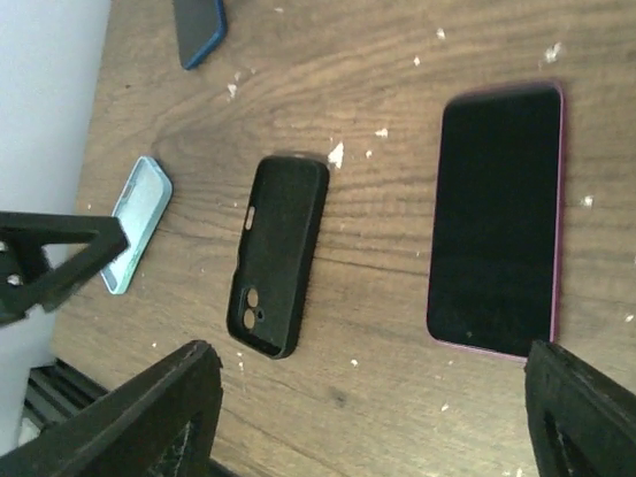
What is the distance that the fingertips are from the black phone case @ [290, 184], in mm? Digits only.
271

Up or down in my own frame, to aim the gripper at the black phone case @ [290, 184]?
down

